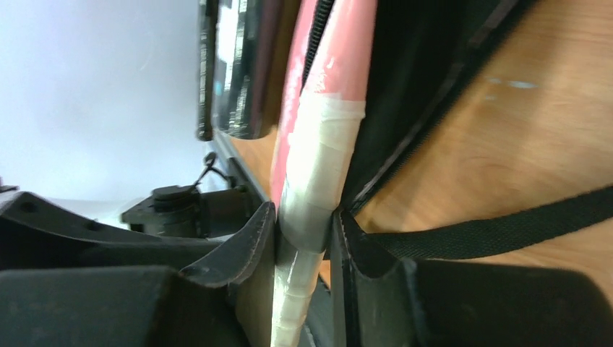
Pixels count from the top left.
Operator: Find the distance between the black strap near (499, 231) and the camera. Answer in inches. No need to be exact.
Robot: The camera is 5 inches from the black strap near (499, 231).
